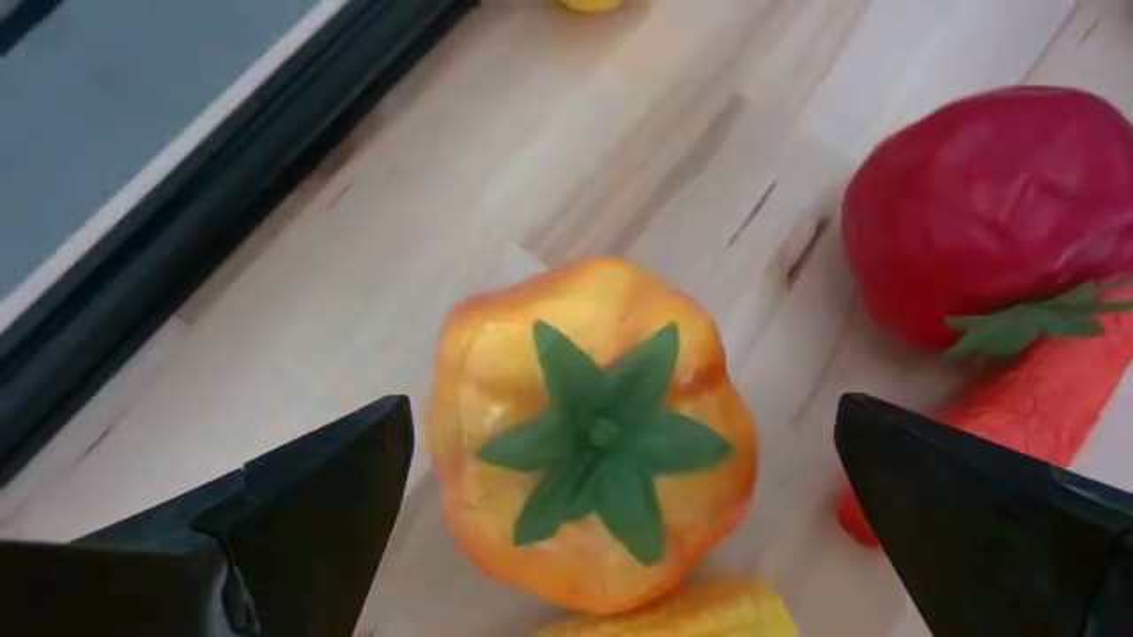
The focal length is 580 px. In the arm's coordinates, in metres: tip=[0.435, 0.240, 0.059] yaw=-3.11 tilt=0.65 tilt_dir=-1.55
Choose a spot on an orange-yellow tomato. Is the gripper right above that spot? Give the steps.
Orange-yellow tomato: pixel (592, 434)
Spot straight below the gripper: (623, 427)
Gap right in the picture ≈ -0.006 m
Gap up in the picture ≈ -0.001 m
Picture right, in the arm's axes = (cos(yaw), sin(yaw)) = (cos(-3.11), sin(-3.11)) = (-1.000, -0.032)
Picture up, in the arm's axes = (-sin(yaw), cos(yaw)) = (0.032, -1.000)
Move = gap right · picture right + gap up · picture up = -0.006 · (-1.000, -0.032) + (-0.001) · (0.032, -1.000) = (0.006, 0.001) m
Goal = tip + move = (0.435, 0.240) + (0.006, 0.001) = (0.441, 0.241) m
Length of the move = √(0.006² + 0.001²) = 0.006 m
Lined up (within 0.02 m)? 0.006 < 0.02, so yes
